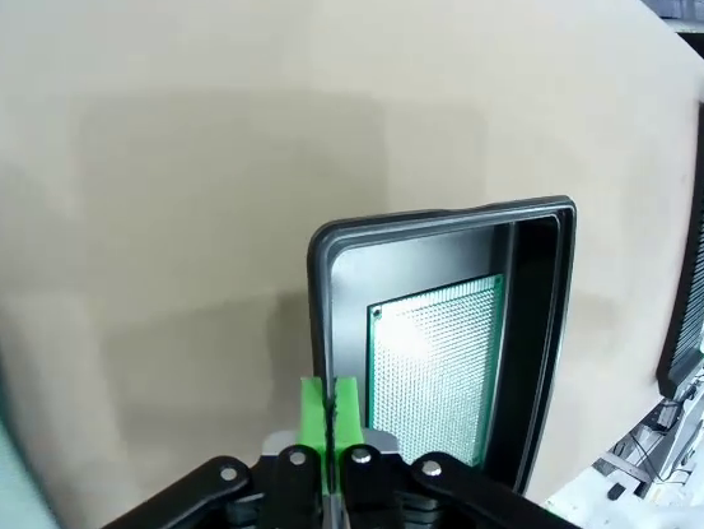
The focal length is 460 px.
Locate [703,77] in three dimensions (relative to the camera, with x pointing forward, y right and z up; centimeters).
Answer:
(49.3, 52.6, 27.5)

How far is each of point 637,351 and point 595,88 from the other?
0.375 metres

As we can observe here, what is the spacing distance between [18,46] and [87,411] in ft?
0.533

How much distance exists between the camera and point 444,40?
0.774 ft

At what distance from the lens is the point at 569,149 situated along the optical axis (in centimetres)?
32.3

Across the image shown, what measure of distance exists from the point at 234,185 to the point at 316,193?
0.041 metres

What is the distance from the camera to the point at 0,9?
0.392 ft

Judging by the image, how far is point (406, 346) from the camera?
7.09 inches

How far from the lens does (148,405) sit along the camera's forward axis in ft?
0.648

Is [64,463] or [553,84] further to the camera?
[553,84]

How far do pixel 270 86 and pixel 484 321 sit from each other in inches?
5.59

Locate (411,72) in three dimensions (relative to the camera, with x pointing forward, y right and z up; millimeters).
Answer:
(230, 33, 103)

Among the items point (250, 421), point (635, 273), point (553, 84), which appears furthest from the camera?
point (635, 273)

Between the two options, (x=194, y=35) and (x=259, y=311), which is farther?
(x=259, y=311)

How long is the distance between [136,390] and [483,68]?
26.3 cm

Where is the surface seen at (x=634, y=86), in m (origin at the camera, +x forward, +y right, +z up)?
(0.368, 0.281, 0.175)

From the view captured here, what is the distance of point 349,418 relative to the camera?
4.95 inches

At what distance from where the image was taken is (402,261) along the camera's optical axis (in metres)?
0.166

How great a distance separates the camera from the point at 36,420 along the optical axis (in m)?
0.167

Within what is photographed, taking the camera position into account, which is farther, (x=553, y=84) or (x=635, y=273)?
(x=635, y=273)

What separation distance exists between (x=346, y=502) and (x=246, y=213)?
0.143 meters

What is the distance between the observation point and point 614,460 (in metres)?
1.783

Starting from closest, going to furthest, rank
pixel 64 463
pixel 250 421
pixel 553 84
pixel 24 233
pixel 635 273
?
pixel 24 233 < pixel 64 463 < pixel 250 421 < pixel 553 84 < pixel 635 273
